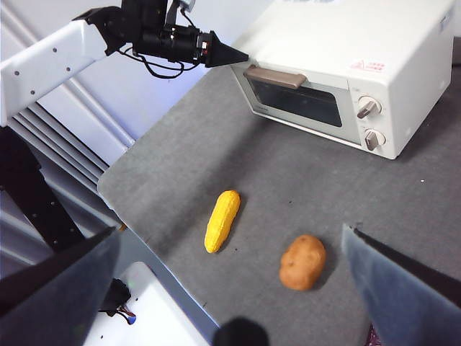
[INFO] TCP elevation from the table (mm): 421
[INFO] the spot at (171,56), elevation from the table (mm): 278
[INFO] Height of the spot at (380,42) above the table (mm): 201
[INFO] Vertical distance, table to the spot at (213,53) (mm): 249
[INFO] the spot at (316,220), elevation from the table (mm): 0
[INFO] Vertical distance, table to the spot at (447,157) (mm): 0
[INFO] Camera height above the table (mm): 531
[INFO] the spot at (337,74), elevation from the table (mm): 197
